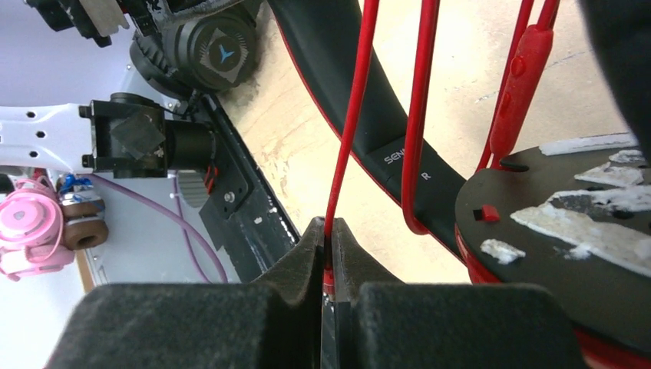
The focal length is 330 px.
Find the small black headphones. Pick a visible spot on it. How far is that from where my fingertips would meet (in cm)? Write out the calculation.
Where the fingertips would meet: at (328, 224), depth ≈ 15.0 cm
Small black headphones: at (193, 58), depth ≈ 33.6 cm
Ahead = object depth - fingertip depth = 33.6 - 15.0 = 18.6 cm
Right of the fingertips ≈ -13.9 cm
Down from the fingertips ≈ -14.9 cm
Straight-line distance = √(ahead² + right² + down²) = √(18.6² + (-13.9)² + (-14.9)²) = 27.6 cm
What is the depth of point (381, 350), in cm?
3.0
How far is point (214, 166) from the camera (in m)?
0.438
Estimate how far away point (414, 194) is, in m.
0.107
